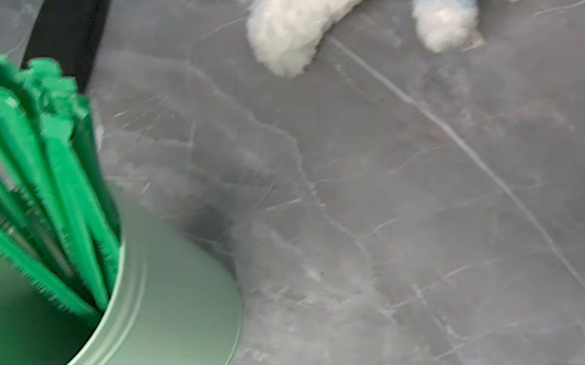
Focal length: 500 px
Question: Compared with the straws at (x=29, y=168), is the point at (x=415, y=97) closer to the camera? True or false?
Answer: false

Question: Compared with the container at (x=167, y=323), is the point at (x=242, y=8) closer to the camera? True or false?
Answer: false

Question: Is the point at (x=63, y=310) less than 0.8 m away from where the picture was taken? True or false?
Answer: true

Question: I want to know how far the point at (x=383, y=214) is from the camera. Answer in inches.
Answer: Maybe 14.8 in.

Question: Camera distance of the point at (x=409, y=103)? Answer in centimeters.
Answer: 40.4 cm from the camera.

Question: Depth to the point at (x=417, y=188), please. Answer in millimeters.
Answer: Around 377 mm.

